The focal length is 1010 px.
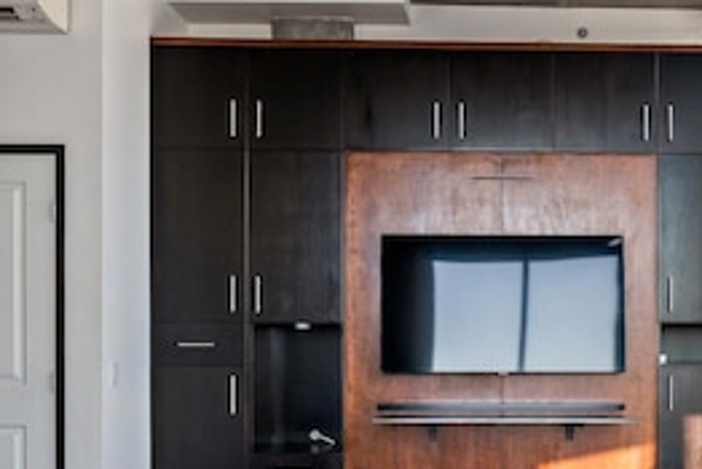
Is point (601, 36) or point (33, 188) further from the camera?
point (601, 36)

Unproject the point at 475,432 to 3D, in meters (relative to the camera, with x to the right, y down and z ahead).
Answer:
(0.64, 1.03, 5.13)

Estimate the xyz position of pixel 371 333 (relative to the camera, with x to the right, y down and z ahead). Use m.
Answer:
(0.11, 0.52, 5.31)

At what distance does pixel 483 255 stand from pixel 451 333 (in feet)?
1.45

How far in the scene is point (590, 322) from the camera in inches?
203

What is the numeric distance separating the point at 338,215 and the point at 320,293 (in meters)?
0.41

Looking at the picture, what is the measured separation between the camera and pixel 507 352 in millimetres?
5232

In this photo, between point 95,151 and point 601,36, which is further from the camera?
point 601,36

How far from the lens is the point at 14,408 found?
4730 millimetres

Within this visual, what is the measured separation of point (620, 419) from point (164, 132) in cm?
275

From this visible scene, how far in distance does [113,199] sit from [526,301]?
206cm

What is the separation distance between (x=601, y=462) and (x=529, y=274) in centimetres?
106

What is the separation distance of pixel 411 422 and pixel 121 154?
1.89m

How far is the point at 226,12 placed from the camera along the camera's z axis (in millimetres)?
5816

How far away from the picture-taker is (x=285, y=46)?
5.44 metres

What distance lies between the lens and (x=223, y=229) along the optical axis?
5.35 meters

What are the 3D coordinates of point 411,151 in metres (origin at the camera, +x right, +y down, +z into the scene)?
(0.33, -0.42, 5.34)

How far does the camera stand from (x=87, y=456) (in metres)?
4.66

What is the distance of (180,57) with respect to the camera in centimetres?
546

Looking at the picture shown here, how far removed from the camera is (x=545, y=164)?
208 inches
